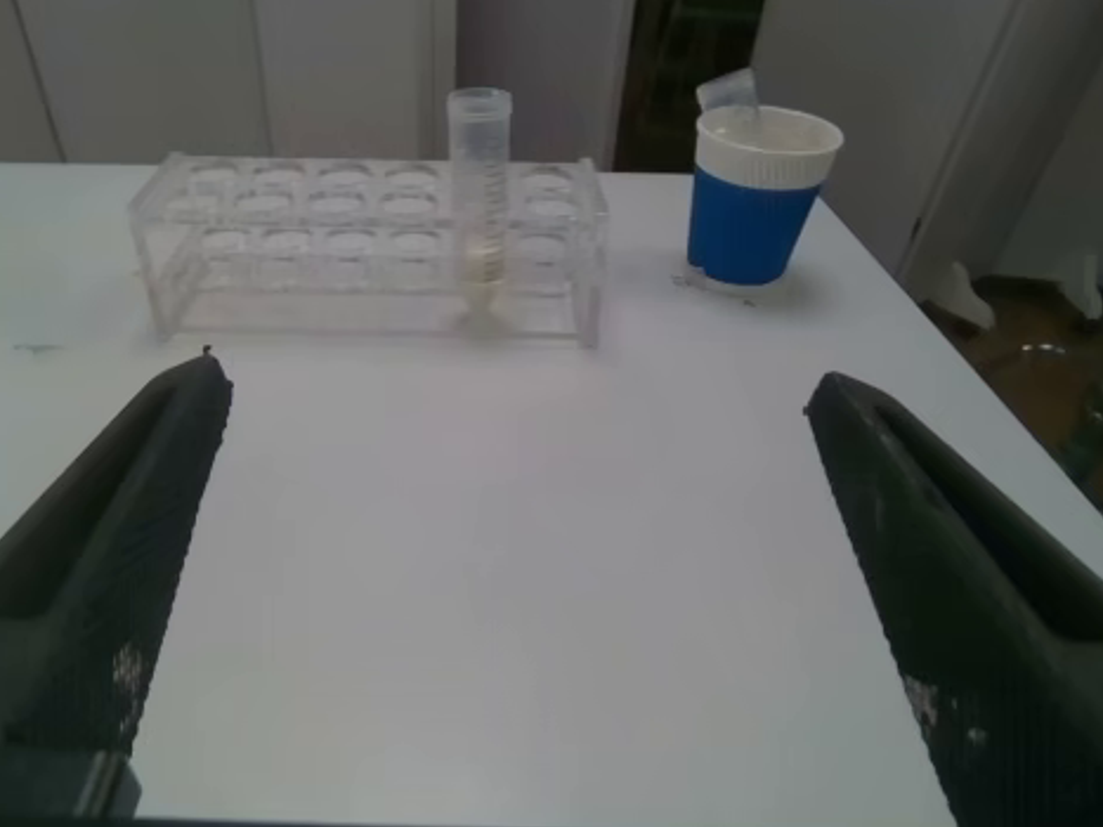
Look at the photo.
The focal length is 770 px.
> Length of the cup at pixel (768, 147) (longest side)? Round it.
About 4 inches
> Does the cup at pixel (768, 147) fit in 1 inch of space side to side? Return a boolean.
False
